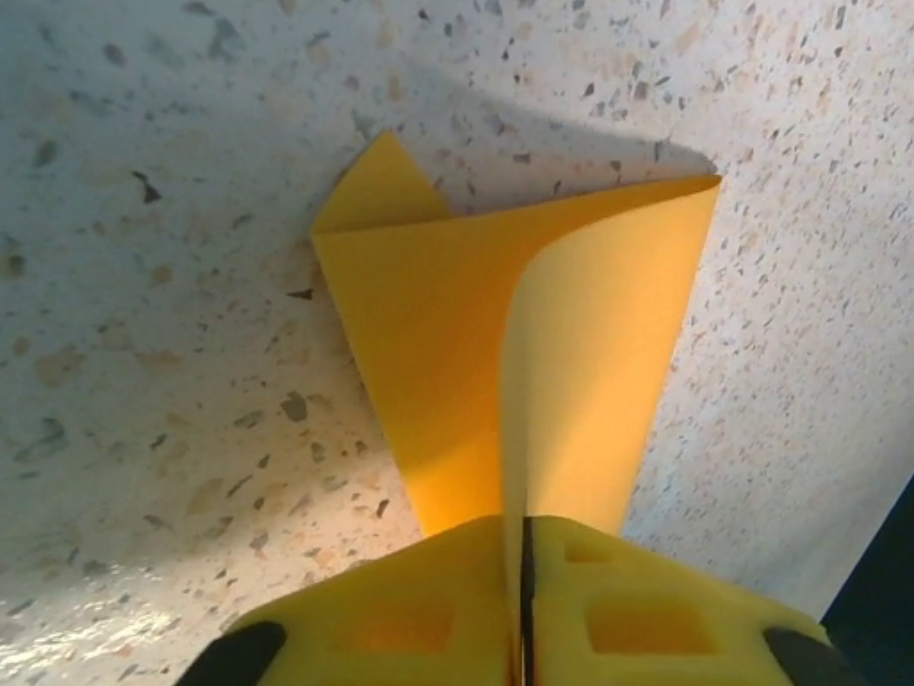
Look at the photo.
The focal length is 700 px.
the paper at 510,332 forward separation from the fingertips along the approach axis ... 2.0 cm.
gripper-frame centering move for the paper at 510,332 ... 0.2 cm to the left and 2.2 cm up.
